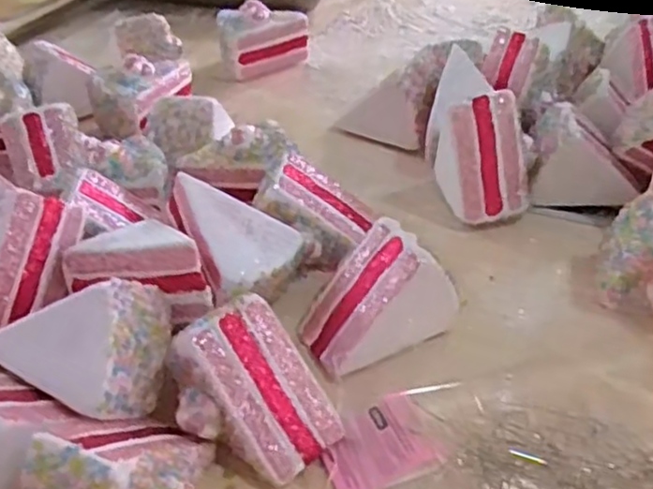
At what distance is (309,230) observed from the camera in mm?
456

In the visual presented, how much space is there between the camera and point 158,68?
61.8cm

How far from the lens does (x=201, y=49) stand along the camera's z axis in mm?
779

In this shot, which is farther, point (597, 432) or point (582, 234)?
point (582, 234)

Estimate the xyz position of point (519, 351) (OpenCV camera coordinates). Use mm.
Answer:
(111, 62, 414)

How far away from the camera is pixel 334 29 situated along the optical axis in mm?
808

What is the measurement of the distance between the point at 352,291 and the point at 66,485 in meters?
0.182

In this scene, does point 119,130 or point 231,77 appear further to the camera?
point 231,77

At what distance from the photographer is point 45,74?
62.4 cm

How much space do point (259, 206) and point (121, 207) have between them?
9.3 centimetres

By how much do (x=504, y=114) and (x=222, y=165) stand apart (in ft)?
0.646

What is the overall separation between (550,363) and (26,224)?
30.4 centimetres

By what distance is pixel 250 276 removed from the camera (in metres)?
0.400

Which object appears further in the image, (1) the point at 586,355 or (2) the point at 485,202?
(2) the point at 485,202

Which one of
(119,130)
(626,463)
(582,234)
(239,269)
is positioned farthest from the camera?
(119,130)

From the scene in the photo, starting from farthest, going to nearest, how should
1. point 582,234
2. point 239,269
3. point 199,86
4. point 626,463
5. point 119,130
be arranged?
point 199,86 > point 119,130 > point 582,234 > point 239,269 > point 626,463

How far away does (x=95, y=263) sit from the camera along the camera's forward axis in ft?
1.300

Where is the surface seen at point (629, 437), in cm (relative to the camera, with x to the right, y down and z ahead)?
(15.4, 9.8, 36.5)

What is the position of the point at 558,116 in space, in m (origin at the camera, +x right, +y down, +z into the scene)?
(0.165, -0.091, 0.509)

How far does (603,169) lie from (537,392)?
19.3 cm

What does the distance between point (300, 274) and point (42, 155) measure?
21.6 cm

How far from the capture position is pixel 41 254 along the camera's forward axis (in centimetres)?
41.0

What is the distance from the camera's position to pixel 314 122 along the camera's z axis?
2.114 feet
